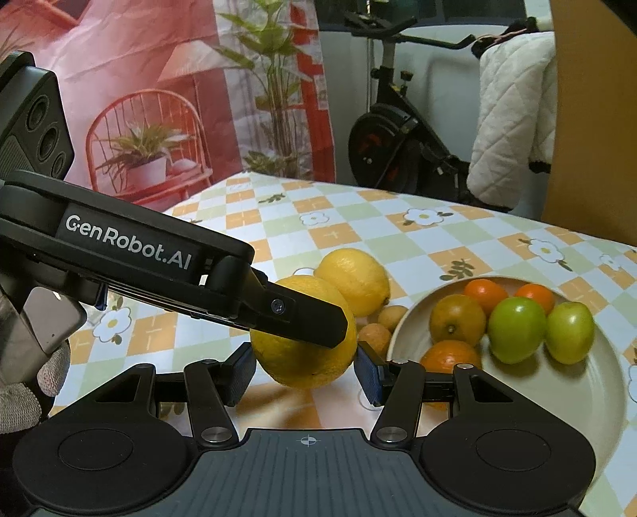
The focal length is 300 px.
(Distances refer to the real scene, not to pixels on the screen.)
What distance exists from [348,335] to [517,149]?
0.724 meters

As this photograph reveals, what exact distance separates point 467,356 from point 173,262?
0.160 meters

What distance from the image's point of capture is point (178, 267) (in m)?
0.065

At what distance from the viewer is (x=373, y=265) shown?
0.229m

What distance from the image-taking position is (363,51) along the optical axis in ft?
4.019

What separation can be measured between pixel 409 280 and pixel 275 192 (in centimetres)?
33.2

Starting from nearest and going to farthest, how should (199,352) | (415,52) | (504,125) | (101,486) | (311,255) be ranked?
(101,486) < (199,352) < (311,255) < (504,125) < (415,52)

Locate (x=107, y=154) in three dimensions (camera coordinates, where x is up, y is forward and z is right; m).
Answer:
(0.395, 0.731, -0.634)

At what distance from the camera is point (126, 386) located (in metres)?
0.072

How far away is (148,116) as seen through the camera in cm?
74.2

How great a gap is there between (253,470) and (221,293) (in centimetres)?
4.2

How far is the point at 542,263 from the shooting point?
267mm

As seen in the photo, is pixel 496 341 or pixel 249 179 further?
pixel 249 179

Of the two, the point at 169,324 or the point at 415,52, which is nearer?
the point at 169,324

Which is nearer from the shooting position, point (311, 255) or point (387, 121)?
point (311, 255)

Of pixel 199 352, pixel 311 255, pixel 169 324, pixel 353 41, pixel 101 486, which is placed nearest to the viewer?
pixel 101 486

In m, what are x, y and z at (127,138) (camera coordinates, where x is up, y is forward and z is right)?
(0.444, 0.742, -0.567)

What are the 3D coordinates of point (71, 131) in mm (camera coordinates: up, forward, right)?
(458, 619, -732)

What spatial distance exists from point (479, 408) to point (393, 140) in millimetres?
1234

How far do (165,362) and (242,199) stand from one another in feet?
1.163

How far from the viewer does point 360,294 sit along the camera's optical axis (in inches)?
8.69

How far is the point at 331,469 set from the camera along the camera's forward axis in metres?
0.048

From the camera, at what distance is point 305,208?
1.473ft
